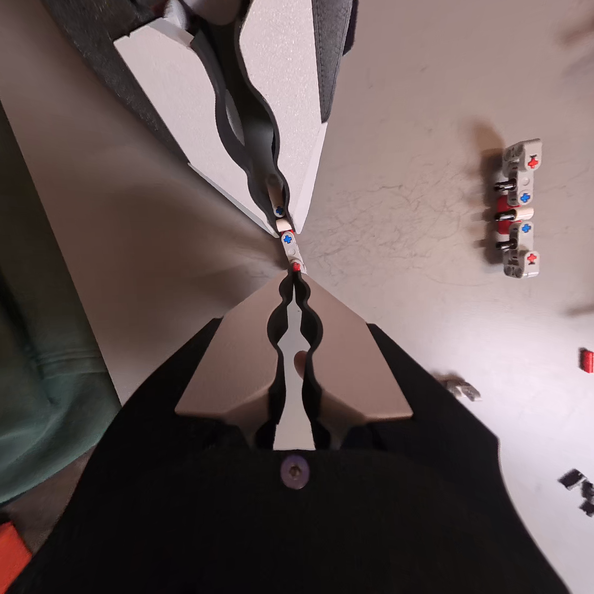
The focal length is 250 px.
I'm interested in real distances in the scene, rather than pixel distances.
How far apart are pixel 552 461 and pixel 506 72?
0.263m

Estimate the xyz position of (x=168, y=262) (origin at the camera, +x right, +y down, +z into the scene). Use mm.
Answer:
(-90, -24, 175)

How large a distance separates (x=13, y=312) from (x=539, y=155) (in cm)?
32.9

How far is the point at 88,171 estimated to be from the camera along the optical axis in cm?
16.4

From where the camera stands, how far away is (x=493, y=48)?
0.132 m

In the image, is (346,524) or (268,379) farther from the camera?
(268,379)

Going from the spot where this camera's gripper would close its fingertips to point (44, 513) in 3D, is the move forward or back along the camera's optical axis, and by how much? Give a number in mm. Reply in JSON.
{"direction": "forward", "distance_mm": 1161}

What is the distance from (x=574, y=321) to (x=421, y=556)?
8.04 inches

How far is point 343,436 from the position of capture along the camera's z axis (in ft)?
0.235

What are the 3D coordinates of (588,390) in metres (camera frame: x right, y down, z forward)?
(0.202, 0.065, 0.173)

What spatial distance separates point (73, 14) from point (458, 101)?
0.565 ft

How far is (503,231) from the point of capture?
0.151 metres

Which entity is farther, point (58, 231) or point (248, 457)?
point (58, 231)

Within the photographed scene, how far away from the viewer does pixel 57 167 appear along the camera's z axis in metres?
0.165

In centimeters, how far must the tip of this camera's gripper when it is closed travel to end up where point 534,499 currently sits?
26.0

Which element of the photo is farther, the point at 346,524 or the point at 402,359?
the point at 402,359

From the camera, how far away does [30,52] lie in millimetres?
149

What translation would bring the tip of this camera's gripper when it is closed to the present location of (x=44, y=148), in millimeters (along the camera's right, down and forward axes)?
(-165, -82, 10)

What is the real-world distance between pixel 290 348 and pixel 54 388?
0.185 metres

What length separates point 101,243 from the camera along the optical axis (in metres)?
0.175

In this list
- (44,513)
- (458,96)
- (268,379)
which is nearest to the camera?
(268,379)

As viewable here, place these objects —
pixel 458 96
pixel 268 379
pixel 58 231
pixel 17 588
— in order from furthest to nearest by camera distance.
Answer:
pixel 58 231 → pixel 458 96 → pixel 268 379 → pixel 17 588

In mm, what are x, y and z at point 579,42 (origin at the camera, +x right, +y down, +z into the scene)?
(146, -132, 129)

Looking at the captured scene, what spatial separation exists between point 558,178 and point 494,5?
9.7cm

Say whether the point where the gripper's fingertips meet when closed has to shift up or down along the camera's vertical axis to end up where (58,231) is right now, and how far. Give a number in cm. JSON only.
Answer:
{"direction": "up", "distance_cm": 3.1}

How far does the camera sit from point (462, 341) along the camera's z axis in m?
0.172

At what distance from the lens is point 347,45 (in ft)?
0.428
